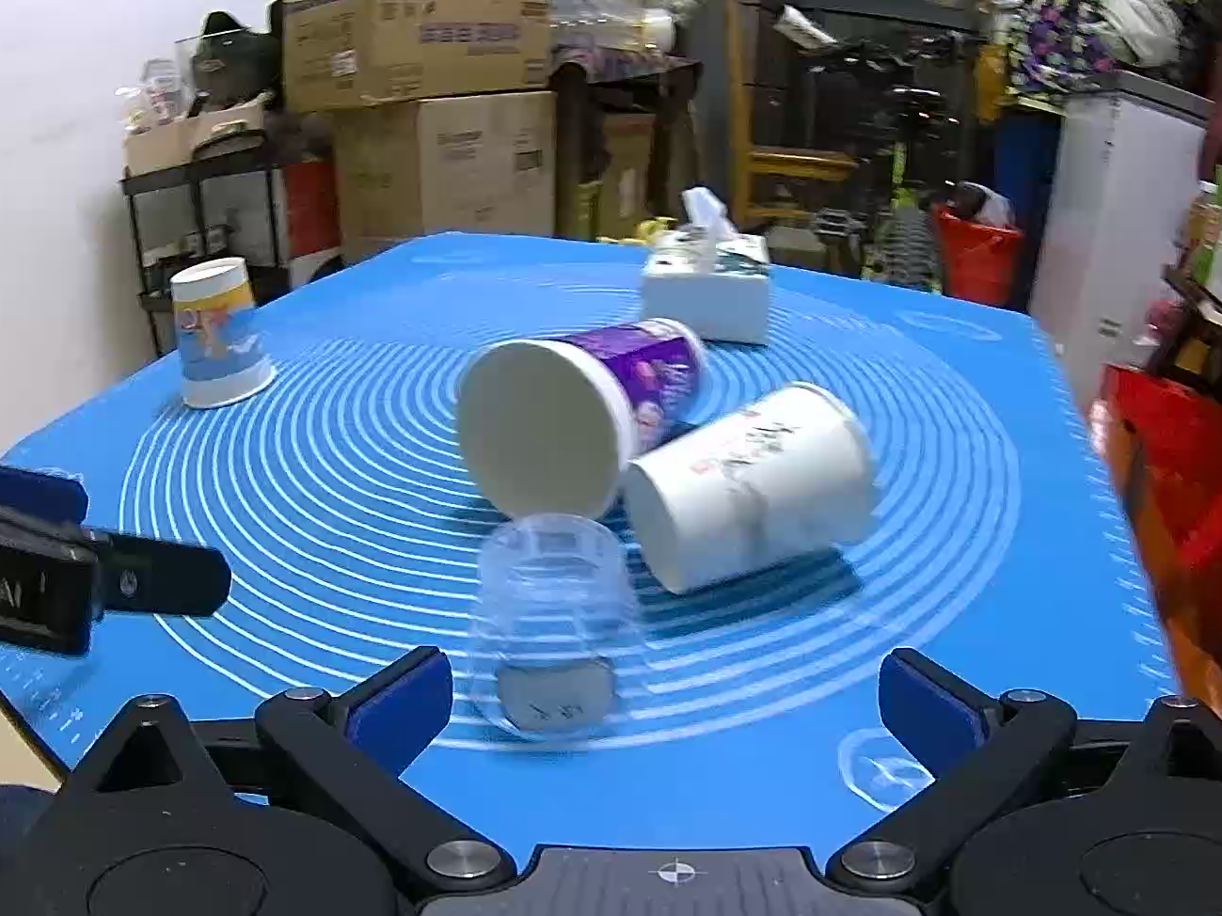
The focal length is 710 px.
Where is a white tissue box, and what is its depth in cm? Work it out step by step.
Location: (722, 301)
Edge pixels: (641, 281), (770, 290)
Size in pixels = sqrt((770 - 641)^2 + (290 - 281)^2) = 129 px
Real size: about 8.8 cm
Depth = focal length * real size / size in pixels = 710 * 8.8 / 129 = 48.4 cm
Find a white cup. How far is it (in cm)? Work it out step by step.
Location: (769, 483)
Edge pixels: (728, 414), (773, 564)
Size in pixels = sqrt((773 - 728)^2 + (564 - 414)^2) = 157 px
Real size: about 5.8 cm
Depth = focal length * real size / size in pixels = 710 * 5.8 / 157 = 26.2 cm
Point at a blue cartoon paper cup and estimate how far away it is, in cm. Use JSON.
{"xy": [226, 365], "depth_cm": 37.5}
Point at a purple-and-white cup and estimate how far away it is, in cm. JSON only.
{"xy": [555, 416], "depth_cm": 26.9}
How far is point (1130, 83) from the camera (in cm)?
100.8
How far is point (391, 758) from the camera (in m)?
0.107
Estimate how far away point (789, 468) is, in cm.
24.7
